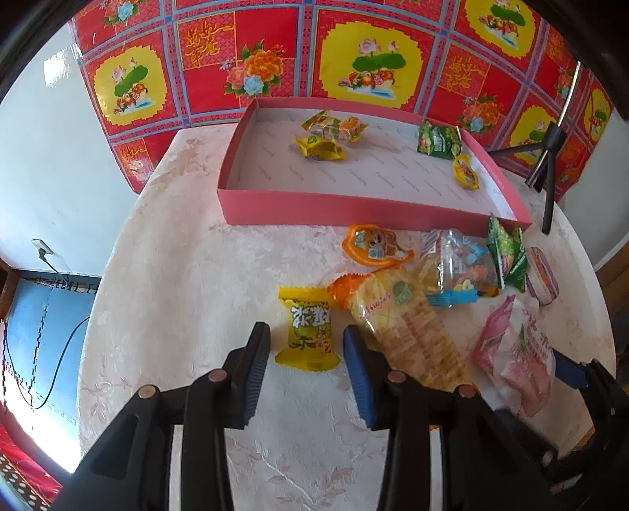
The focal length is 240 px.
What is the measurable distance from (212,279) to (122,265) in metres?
0.076

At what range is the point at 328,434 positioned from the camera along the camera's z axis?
10.0 cm

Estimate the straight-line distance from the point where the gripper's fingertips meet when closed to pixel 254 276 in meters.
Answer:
0.044

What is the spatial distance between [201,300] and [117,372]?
74 mm

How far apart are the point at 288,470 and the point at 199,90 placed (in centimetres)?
34.9

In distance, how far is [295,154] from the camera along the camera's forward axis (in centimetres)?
20.6

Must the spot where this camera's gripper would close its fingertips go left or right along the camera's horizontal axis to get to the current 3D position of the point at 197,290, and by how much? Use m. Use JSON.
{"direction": "left", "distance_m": 0.064}

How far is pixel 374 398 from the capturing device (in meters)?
0.069

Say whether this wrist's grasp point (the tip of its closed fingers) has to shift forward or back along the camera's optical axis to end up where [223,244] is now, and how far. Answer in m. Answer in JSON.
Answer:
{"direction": "forward", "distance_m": 0.023}

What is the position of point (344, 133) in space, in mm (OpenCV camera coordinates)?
(39, -129, 203)

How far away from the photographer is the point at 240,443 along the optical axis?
0.310 ft

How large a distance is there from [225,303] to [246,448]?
0.271ft

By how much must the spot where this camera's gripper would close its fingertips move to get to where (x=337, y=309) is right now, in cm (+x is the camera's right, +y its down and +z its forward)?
(1.9, -1.2, 0.0)

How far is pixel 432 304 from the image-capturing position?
5.04 inches

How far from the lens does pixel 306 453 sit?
0.094 metres

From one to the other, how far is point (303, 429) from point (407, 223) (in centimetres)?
14.8

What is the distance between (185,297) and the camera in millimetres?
133

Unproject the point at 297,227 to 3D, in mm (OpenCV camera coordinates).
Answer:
(-5, -27, 164)

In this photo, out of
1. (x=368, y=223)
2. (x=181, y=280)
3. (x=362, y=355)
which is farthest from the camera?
(x=368, y=223)

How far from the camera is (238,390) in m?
0.074

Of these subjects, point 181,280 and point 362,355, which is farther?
point 181,280

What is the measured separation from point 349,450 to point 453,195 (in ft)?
0.762

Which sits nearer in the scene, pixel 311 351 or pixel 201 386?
pixel 201 386

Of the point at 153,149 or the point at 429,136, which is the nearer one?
the point at 429,136

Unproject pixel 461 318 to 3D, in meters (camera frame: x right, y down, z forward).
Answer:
(0.106, 0.034, 0.135)

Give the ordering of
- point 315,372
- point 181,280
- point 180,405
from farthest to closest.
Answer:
point 181,280
point 315,372
point 180,405

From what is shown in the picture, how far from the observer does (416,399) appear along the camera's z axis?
0.206 feet
